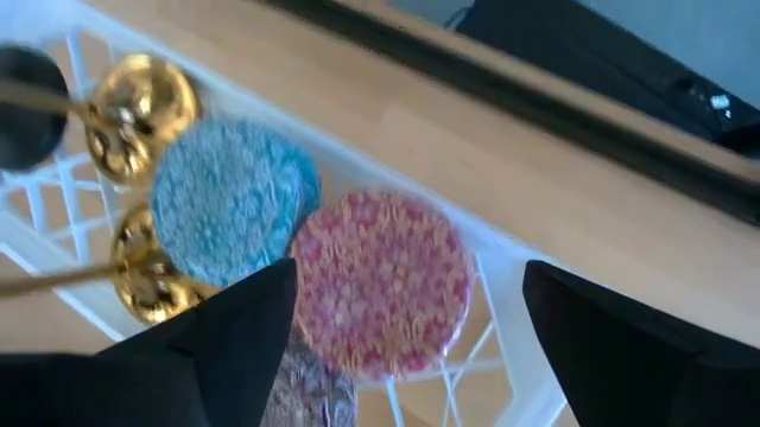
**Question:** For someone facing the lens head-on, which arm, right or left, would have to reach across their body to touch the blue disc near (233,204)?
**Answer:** left

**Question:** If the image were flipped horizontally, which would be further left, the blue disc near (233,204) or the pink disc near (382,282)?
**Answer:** the pink disc

